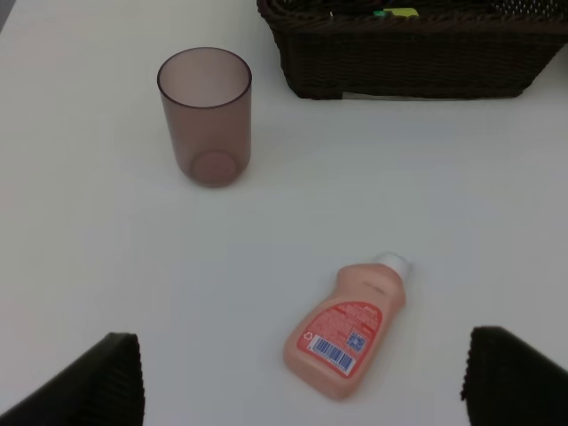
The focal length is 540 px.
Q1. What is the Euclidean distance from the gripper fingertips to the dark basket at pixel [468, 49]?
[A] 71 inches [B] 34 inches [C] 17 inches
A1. C

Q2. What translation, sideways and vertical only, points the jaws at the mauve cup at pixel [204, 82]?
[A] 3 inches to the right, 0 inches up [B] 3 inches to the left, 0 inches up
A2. B

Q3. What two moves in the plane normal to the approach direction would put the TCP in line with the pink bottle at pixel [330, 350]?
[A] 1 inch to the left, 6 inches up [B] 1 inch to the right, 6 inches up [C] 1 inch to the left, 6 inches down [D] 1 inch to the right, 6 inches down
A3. D

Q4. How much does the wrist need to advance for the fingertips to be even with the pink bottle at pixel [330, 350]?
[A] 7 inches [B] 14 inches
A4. A

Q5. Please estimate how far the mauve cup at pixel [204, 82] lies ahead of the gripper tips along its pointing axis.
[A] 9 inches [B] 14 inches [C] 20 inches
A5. B

